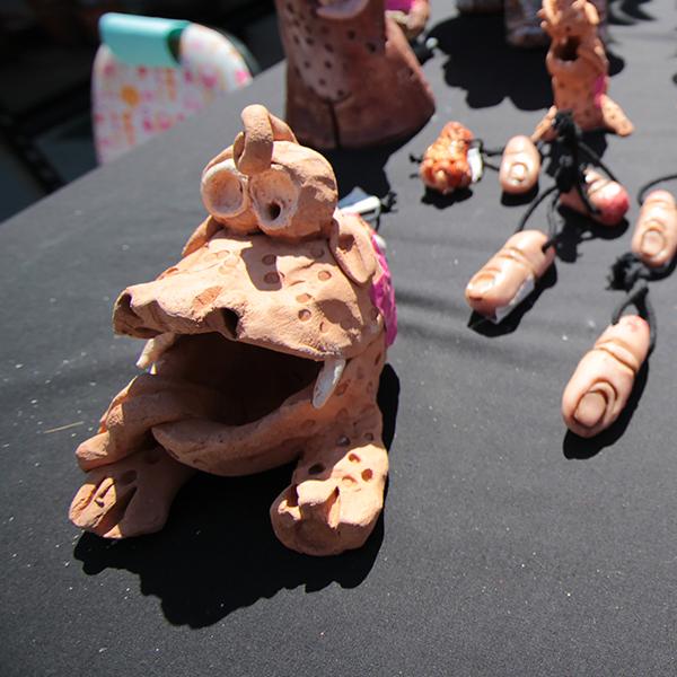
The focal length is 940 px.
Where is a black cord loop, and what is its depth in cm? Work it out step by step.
Position in the image: (641, 308)
Endpoints: (631, 291), (652, 351)
Size in the image = sqrt((652 - 631)**2 + (351 - 291)**2) = 64 px
Actual size ~ 2.6 cm
Distance from the camera = focal length * actual size / size in the image = 940 * 2.6 / 64 = 38.2 cm
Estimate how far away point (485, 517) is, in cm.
32.6
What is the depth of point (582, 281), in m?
0.413
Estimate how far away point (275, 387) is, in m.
0.352
